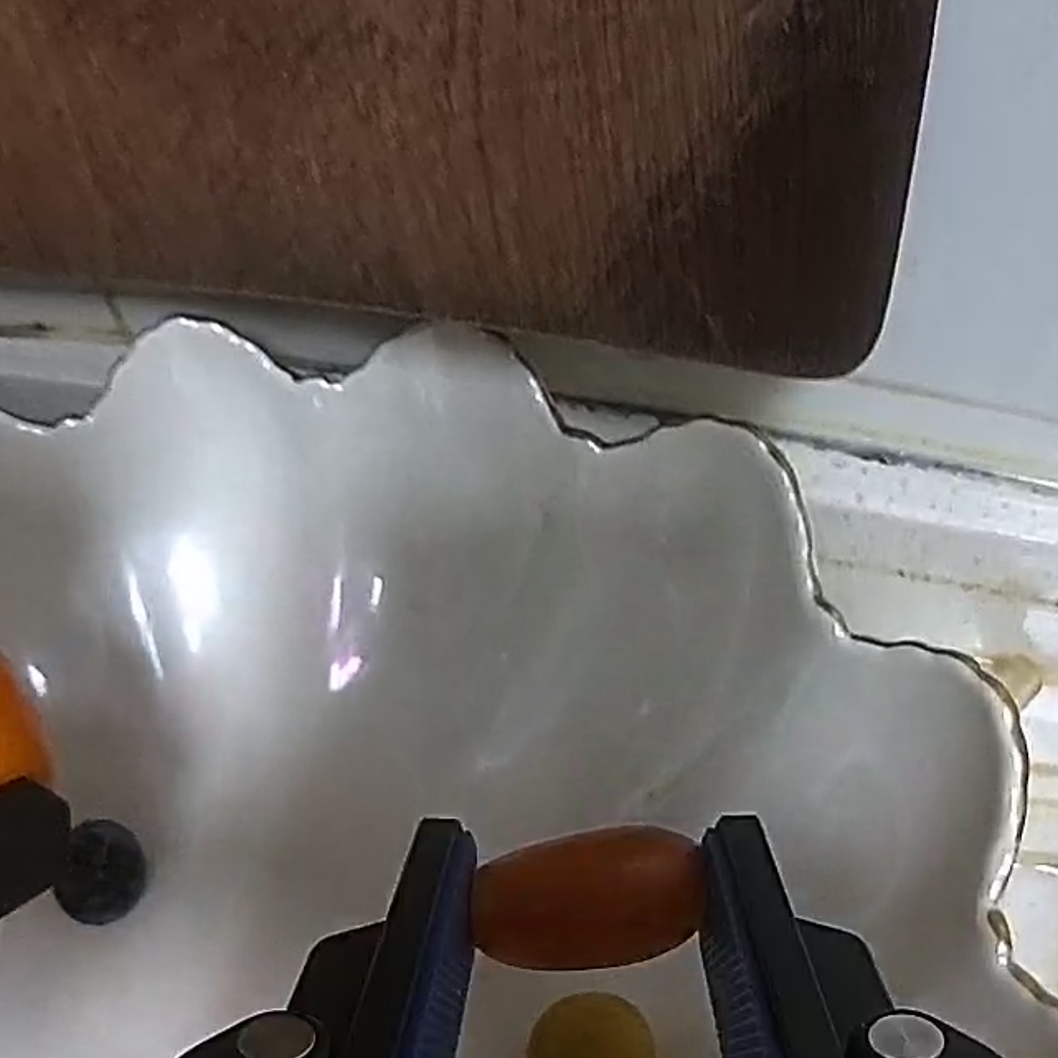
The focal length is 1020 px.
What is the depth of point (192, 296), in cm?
22.7
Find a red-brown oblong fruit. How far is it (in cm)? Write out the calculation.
Pixel: (621, 893)
Edge pixels: (580, 833), (595, 968)
Apparent span = sqrt((595 - 580)**2 + (968 - 833)**2) = 136 px
True span ~ 1.6 cm
Distance from the camera = focal length * true span / apparent span = 1020 * 1.6 / 136 = 12.0 cm
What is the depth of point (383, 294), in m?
0.162
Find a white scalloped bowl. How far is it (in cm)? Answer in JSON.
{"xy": [291, 618], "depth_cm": 21.8}
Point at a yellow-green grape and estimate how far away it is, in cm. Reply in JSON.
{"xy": [593, 1042], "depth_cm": 16.0}
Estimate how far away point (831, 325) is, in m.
0.139
